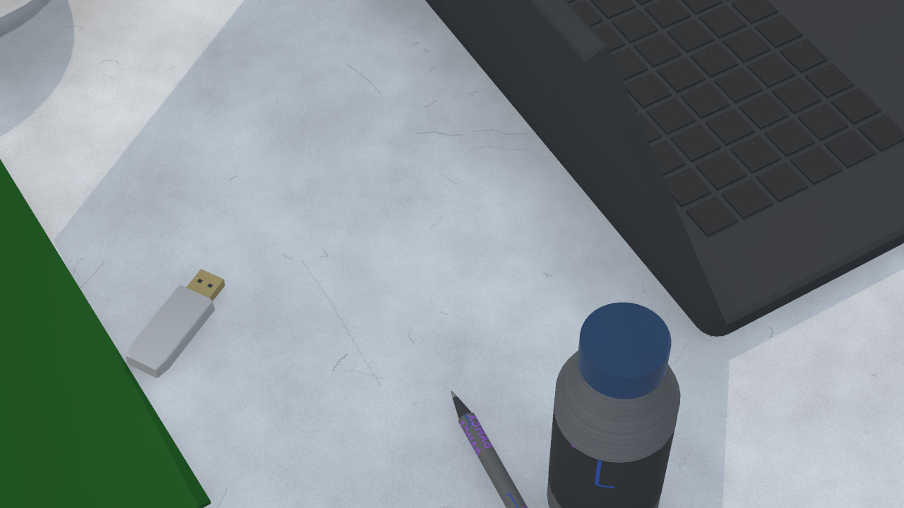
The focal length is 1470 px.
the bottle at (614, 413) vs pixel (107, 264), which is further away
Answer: My answer is pixel (107, 264).
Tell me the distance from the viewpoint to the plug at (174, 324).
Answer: 60.9 cm or so.
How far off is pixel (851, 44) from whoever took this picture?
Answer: Somewhere near 69.8 cm.
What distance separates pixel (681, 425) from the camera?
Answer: Around 58.6 cm.
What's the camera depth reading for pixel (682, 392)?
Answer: Depth: 59.6 cm.
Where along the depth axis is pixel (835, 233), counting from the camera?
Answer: Pixel (835, 233) sits about 62.9 cm away.
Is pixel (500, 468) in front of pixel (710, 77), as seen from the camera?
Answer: yes
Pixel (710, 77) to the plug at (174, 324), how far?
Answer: About 27.1 cm.
